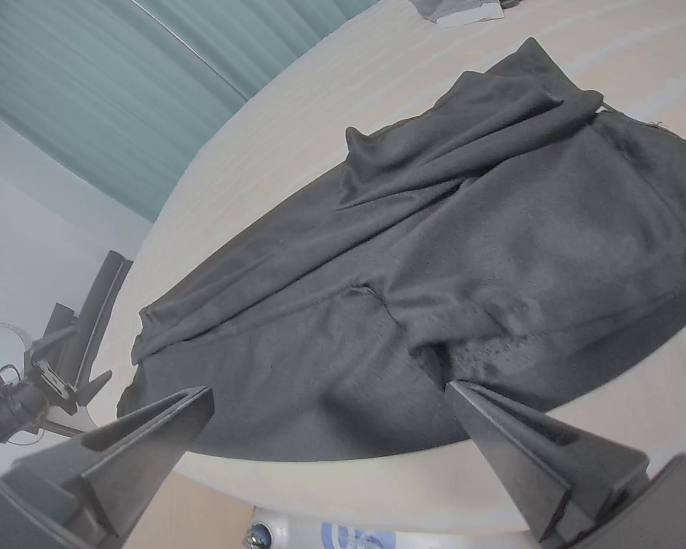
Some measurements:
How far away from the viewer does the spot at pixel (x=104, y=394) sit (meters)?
The camera is 0.412m from the spot at pixel (x=104, y=394).
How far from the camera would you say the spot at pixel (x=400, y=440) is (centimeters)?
It's about 10.7cm away.
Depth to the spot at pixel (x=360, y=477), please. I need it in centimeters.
I'd say 11.2cm.
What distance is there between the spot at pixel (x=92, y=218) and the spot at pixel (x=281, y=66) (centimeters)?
Close to 208.3cm.
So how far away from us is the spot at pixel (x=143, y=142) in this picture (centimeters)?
Roughly 148.3cm from the viewpoint.
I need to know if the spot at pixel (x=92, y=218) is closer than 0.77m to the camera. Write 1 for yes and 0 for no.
0
